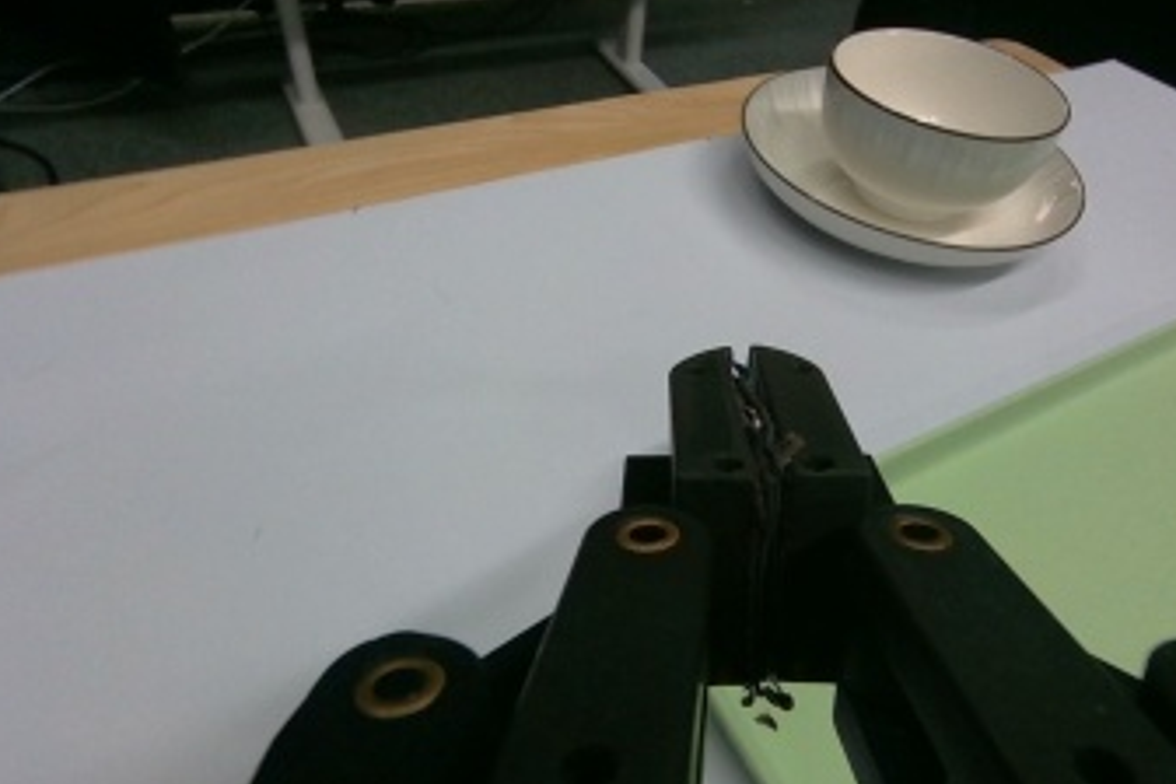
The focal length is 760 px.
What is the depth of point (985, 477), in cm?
28.3
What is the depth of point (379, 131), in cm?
161.0
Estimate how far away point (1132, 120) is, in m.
0.54
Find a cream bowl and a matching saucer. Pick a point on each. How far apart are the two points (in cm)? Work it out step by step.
Cream bowl: pixel (897, 134), depth ≈ 33.3 cm
Matching saucer: pixel (981, 225), depth ≈ 38.5 cm
Difference across the image ≈ 6.5 cm
Depth difference = 38.5 - 33.3 = 5.2 cm
Total distance = √(difference across the image² + depth difference²) = √(6.5² + 5.2²) = 8.3 cm
